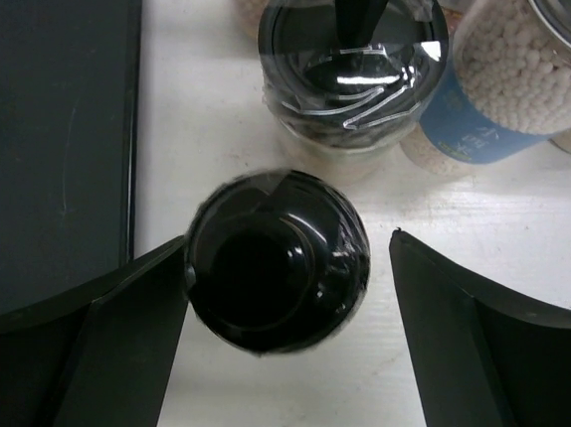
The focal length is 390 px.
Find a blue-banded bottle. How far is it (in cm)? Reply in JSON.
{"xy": [522, 60], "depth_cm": 10.7}
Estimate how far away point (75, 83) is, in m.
0.24
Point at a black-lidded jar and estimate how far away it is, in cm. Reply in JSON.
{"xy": [353, 60], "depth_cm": 12.1}
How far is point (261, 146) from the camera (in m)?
0.23
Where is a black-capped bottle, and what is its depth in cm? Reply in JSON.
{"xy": [277, 260], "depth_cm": 10.0}
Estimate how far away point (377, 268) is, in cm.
22.0
